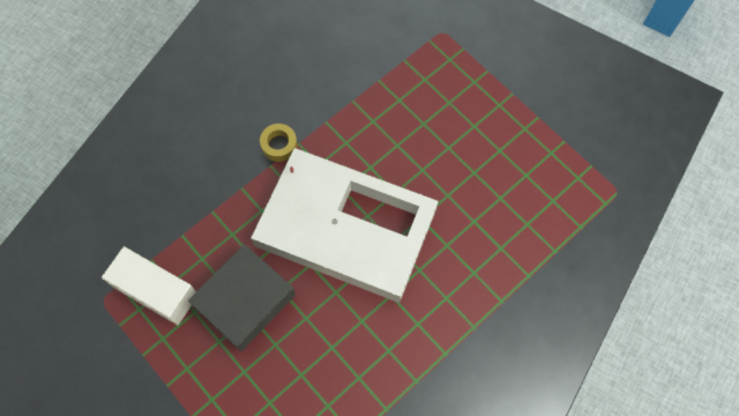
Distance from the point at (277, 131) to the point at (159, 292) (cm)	29.2cm
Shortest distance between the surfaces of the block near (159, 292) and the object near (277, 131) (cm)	22.1cm
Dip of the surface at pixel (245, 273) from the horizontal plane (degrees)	0 degrees
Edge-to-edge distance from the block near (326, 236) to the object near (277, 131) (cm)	0.7cm
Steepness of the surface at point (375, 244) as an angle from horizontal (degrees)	0 degrees
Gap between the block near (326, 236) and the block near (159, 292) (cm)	10.1cm
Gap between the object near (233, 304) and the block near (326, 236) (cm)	1.2cm
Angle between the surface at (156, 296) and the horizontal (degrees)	0 degrees
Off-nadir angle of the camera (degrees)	21 degrees
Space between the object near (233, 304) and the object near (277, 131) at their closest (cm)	14.4cm
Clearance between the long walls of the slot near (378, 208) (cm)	4.9cm
